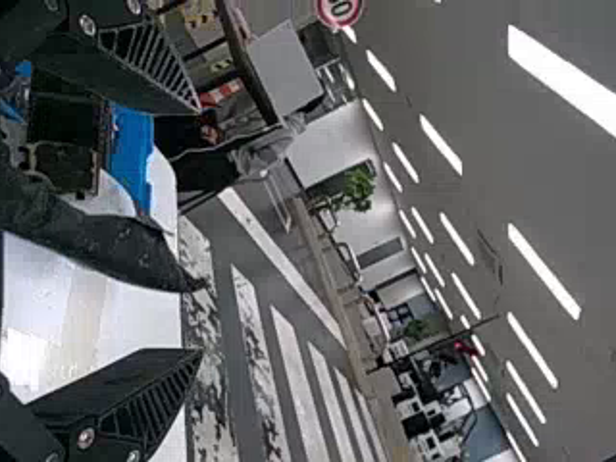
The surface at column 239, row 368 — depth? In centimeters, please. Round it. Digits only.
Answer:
274
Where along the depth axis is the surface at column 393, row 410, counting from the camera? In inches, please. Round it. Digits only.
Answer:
273
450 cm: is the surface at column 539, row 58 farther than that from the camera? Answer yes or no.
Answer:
no
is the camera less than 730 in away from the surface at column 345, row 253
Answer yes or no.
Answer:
yes
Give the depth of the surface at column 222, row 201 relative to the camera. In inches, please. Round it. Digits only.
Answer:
164
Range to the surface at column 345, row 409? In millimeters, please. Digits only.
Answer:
4906
